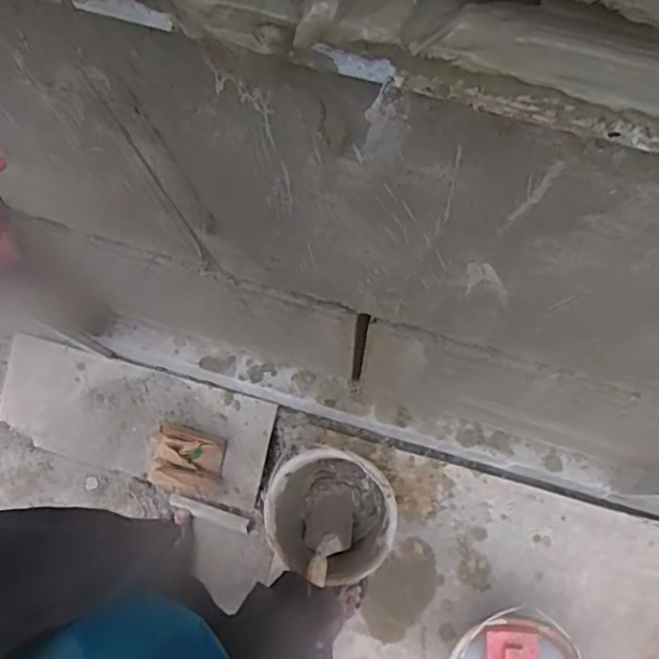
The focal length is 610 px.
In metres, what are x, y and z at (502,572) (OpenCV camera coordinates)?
(0.334, 0.468, 1.165)

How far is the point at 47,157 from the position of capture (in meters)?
0.487

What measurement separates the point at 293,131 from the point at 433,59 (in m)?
0.128

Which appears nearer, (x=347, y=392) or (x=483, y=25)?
(x=483, y=25)

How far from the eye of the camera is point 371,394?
3.449 feet

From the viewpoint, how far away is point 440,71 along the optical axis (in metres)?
0.234

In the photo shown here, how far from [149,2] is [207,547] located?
1160 millimetres

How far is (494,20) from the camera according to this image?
0.227 m

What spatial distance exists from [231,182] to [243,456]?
2.984 ft

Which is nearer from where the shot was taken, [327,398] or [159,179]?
[159,179]

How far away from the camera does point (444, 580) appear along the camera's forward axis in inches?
46.34

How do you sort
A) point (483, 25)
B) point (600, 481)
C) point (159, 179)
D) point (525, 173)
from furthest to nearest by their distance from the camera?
point (600, 481), point (159, 179), point (525, 173), point (483, 25)

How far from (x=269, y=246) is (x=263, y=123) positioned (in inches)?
7.38

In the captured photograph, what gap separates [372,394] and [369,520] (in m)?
0.289

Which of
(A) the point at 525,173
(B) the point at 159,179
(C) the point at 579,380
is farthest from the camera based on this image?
(C) the point at 579,380

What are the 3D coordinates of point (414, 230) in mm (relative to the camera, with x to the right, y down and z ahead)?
(59, -68, 416)

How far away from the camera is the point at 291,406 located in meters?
1.235

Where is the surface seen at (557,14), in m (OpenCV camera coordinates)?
(0.086, -0.119, 0.229)

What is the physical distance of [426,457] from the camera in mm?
1203

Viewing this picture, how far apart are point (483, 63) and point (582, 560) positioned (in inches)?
44.61

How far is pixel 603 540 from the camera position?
113.4 centimetres

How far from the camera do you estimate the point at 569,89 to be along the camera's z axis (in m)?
0.224
